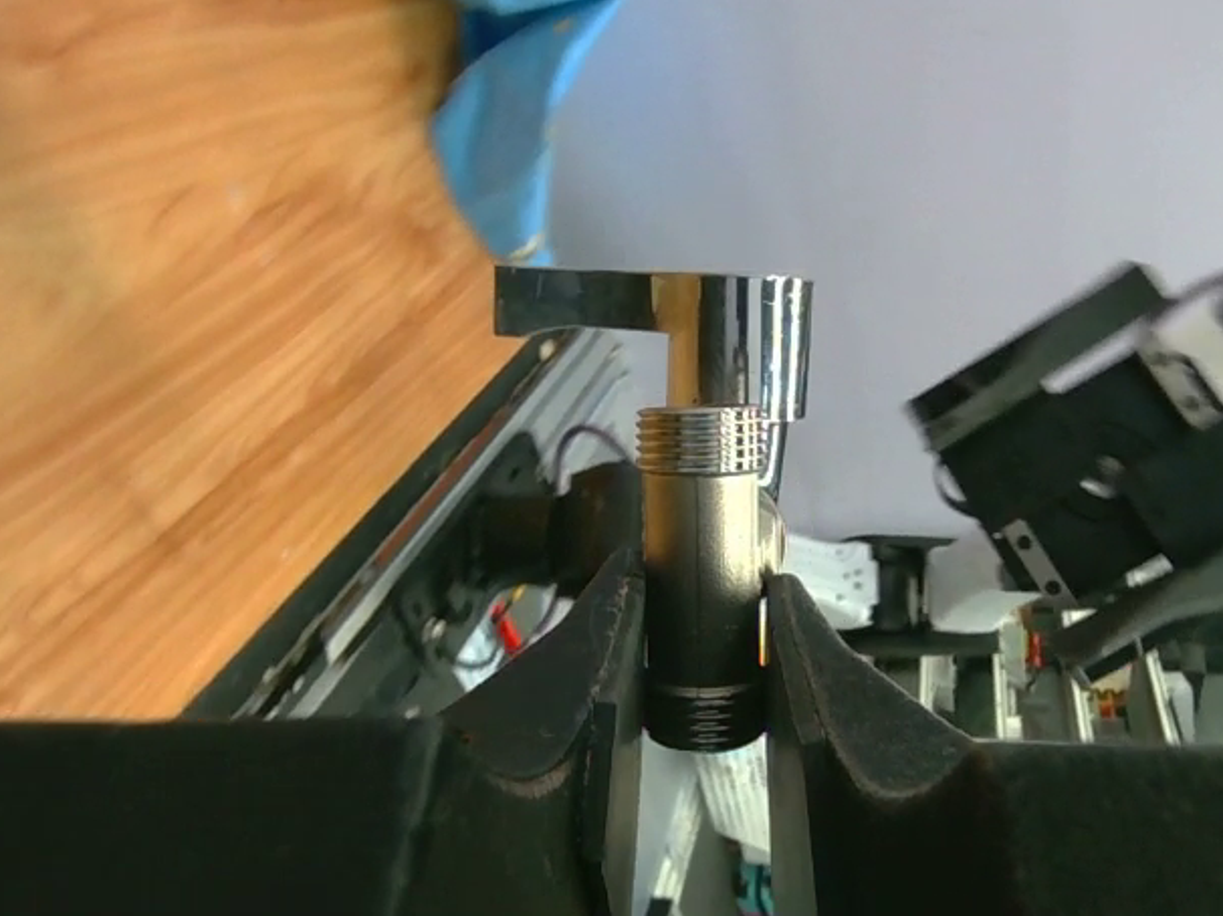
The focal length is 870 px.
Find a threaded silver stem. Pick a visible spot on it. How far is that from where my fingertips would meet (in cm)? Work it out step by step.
Where the fingertips would meet: at (709, 577), depth ≈ 14.9 cm
Threaded silver stem: at (701, 440), depth ≈ 12.2 cm
Forward = object depth − fingertip depth = 12.2 − 14.9 = -2.7 cm
Right of the fingertips ≈ -0.1 cm
Down from the fingertips ≈ -2.2 cm
Distance = √(forward² + right² + down²) = √((-2.7)² + (-0.1)² + (-2.2)²) = 3.5 cm
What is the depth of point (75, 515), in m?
0.331
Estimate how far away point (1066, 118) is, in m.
0.649
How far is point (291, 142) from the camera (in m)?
0.448
